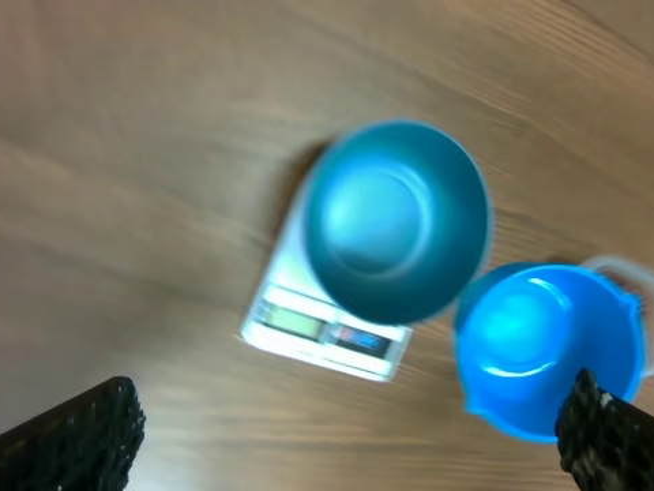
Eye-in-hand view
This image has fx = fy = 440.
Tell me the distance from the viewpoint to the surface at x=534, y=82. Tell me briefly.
Seen from the camera, the surface at x=534, y=82 lies at a depth of 49.8cm.
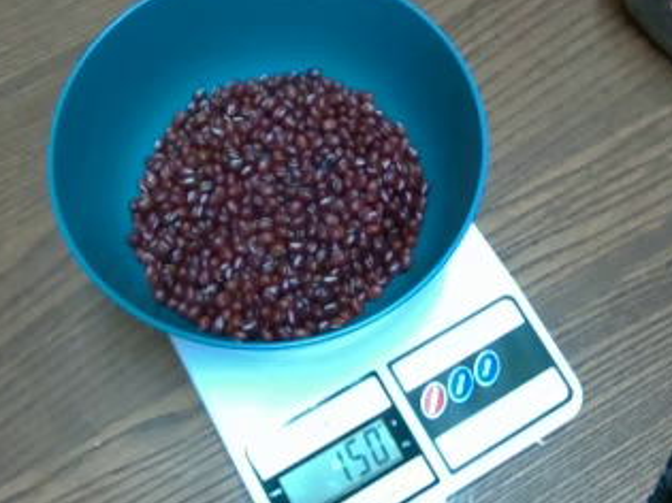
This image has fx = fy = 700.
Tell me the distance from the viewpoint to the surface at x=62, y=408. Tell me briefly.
Seen from the camera, the surface at x=62, y=408 lies at a depth of 32.7cm.
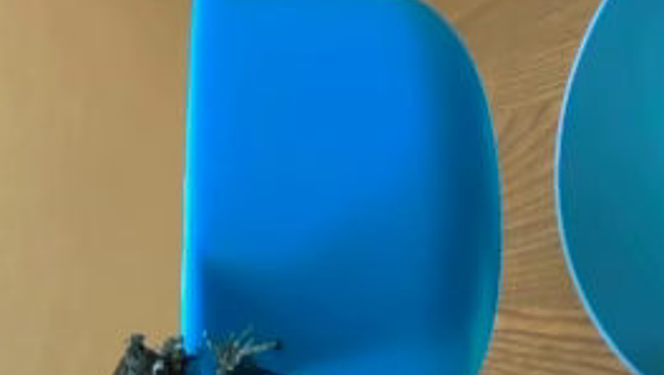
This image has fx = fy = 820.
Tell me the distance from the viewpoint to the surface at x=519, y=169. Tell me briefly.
Seen from the camera, the surface at x=519, y=169 lies at a depth of 51.9cm.
